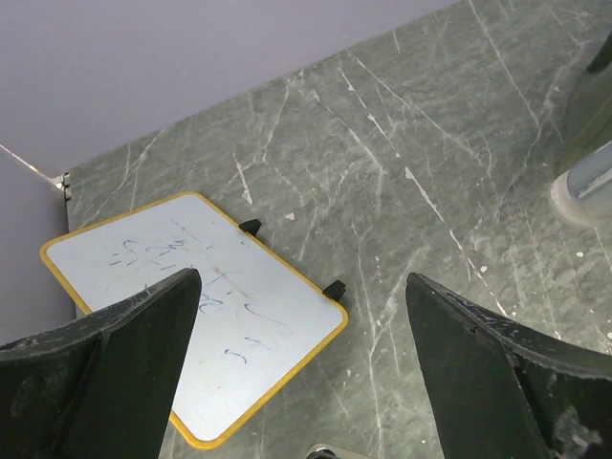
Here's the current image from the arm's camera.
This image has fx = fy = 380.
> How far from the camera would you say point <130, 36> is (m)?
0.518
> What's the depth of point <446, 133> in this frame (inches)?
21.6
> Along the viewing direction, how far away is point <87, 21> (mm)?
484
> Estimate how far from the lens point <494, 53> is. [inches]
23.7
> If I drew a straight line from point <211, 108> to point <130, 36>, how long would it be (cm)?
16.7
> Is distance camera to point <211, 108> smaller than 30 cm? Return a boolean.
False
